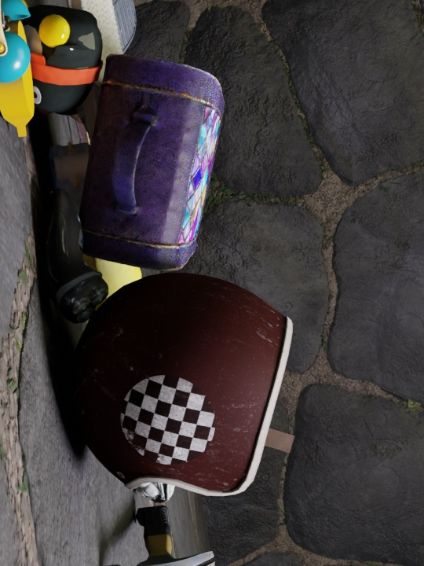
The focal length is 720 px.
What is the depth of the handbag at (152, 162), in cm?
78.9
